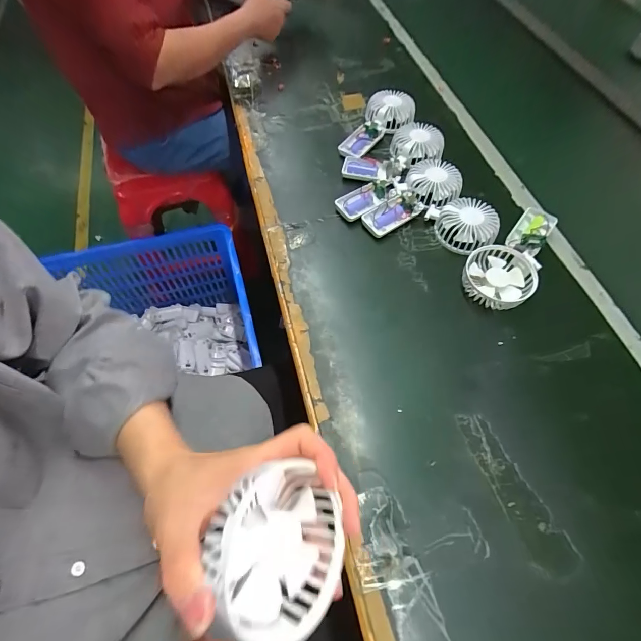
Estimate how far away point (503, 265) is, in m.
0.49
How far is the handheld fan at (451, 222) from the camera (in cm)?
54.0
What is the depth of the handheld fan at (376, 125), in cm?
63.9
